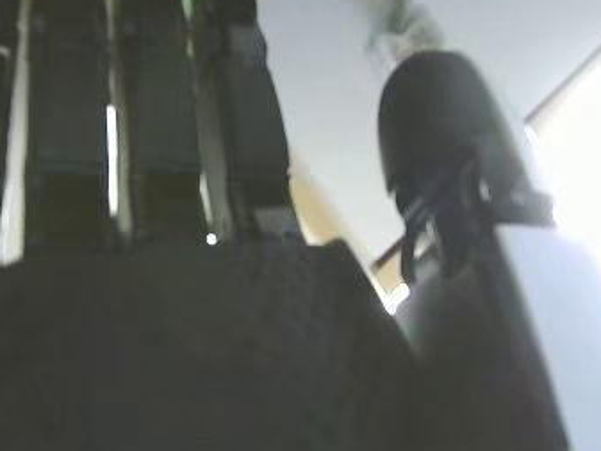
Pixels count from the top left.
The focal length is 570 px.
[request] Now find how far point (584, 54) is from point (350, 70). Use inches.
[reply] 5 in.
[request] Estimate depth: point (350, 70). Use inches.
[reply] 9 in.
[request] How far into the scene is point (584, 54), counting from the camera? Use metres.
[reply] 0.26 m.
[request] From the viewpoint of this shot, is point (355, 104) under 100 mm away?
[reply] No.
